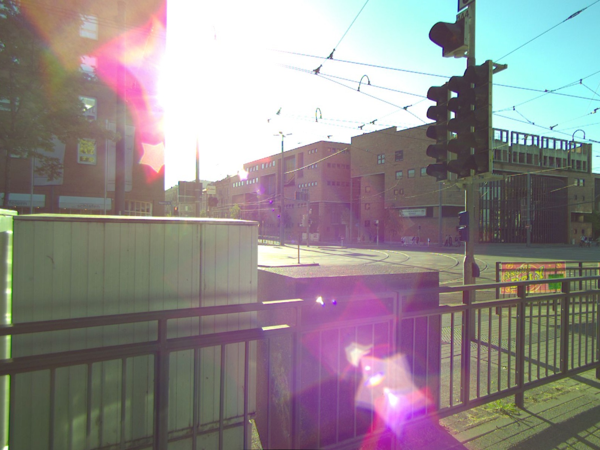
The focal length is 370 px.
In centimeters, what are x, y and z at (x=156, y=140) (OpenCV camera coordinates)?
(-1069, -605, 2707)

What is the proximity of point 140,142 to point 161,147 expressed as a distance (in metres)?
1.46

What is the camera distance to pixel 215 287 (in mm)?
9893

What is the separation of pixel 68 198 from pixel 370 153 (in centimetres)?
5914

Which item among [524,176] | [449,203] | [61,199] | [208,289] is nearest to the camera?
[208,289]

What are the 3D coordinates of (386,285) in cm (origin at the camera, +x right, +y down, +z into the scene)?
(255, 170, 1097)

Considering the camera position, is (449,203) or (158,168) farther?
(449,203)

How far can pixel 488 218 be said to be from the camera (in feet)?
217

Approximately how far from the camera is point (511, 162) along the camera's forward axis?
6953cm

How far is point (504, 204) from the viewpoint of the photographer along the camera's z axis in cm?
6651

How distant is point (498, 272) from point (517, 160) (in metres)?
74.3

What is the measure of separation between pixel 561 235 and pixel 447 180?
87.1 m

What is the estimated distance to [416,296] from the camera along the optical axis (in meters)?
9.01

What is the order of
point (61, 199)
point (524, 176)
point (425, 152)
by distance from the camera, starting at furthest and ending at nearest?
point (524, 176), point (61, 199), point (425, 152)

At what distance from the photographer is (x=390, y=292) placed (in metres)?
9.79

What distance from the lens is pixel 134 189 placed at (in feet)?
86.1

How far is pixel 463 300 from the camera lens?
28.6 feet

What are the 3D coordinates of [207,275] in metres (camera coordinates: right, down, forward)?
(-3.22, 1.68, 12.71)

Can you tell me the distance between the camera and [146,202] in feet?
95.4

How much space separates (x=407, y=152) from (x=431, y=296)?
206 ft

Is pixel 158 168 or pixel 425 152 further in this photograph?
pixel 158 168

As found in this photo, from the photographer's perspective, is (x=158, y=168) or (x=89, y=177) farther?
(x=158, y=168)

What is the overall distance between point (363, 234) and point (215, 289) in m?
67.1
